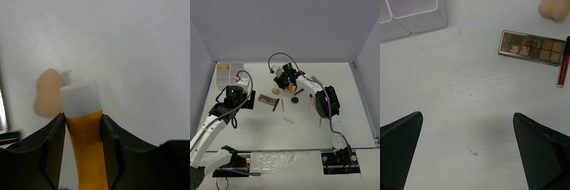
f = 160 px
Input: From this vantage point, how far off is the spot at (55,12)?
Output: 18.6 centimetres
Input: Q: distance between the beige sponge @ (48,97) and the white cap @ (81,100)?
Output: 4.7 centimetres
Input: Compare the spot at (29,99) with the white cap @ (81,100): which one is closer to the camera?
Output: the white cap @ (81,100)
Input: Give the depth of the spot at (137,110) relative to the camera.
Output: 21.9 centimetres
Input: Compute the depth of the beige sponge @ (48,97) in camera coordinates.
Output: 16.2 centimetres
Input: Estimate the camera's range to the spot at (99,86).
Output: 20.5 centimetres
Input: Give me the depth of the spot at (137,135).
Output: 22.3 centimetres
